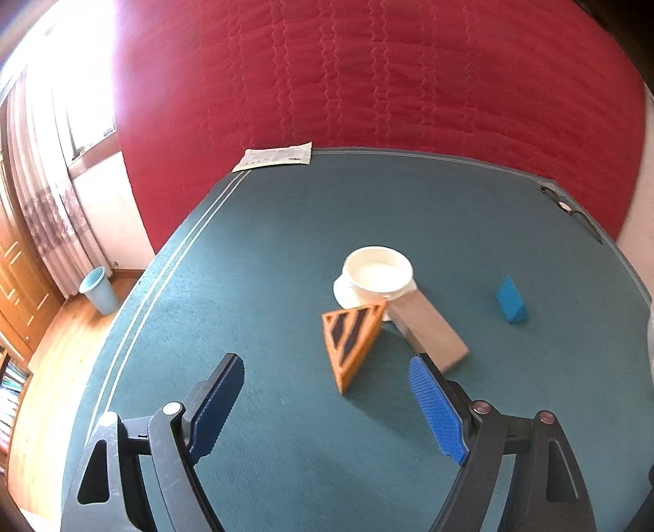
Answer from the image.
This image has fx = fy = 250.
Q: What's the z-distance of the spot at (272, 404) from the camera? Use cm. Roughly is fine.
A: Approximately 14 cm.
Q: Report the point-to-point distance between the spot at (536, 365) and the spot at (227, 377). Use cm. Roughly is fine.
A: Approximately 21 cm.
Q: please estimate depth for the spot at (391, 85)
Use cm. Roughly is fine.
A: Approximately 38 cm.
